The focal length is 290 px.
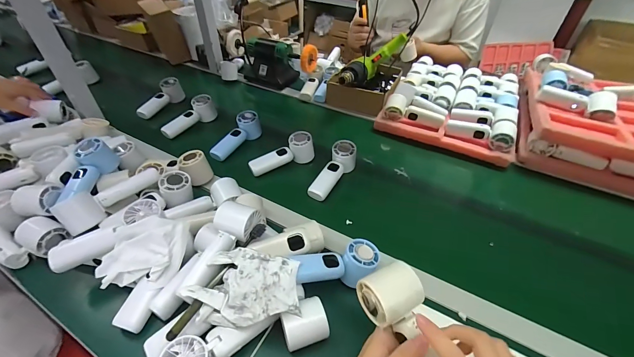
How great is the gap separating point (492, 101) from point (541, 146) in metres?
0.19

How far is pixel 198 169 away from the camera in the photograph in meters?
0.59

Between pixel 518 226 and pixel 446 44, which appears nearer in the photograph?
pixel 518 226

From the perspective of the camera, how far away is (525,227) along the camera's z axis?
58.1cm

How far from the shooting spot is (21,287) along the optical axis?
47.7 centimetres

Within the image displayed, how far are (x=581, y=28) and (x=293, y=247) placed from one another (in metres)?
2.48

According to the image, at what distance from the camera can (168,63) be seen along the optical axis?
3.303ft

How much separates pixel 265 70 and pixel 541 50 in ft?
6.20

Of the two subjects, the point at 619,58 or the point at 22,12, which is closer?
the point at 22,12

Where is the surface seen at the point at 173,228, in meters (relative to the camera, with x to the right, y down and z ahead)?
(-0.216, 0.075, 0.435)

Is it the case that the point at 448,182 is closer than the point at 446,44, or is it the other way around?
the point at 448,182

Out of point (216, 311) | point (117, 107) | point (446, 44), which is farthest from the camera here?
point (446, 44)

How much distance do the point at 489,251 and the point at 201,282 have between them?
1.834ft

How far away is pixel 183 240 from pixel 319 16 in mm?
2385

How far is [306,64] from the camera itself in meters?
0.85

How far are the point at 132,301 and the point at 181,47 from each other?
2.973ft

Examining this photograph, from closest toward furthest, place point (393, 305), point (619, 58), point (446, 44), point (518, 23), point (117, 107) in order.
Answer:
point (393, 305) < point (117, 107) < point (446, 44) < point (619, 58) < point (518, 23)

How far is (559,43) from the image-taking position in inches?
76.90

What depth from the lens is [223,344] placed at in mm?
360

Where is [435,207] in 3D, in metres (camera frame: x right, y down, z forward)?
(0.275, 0.067, 0.670)

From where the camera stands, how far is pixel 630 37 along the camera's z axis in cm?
151.3

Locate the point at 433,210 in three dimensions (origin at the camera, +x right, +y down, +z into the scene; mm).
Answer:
(270, 74, 671)

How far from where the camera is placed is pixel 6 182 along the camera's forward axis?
51.6 centimetres
